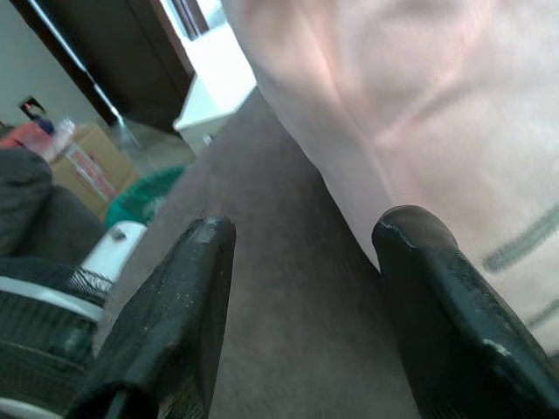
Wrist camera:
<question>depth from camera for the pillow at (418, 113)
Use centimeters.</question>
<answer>Close to 13.4 centimeters.</answer>
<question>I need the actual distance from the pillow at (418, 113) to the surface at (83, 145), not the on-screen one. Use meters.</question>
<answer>I'd say 0.966 meters.</answer>
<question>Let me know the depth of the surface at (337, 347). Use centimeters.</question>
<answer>Around 24.9 centimeters.</answer>
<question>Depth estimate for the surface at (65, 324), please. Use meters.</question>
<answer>I'd estimate 0.469 meters.</answer>
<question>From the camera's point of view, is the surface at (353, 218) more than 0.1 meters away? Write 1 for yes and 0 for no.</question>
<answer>1</answer>
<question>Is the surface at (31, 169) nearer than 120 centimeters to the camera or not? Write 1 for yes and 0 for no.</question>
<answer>1</answer>
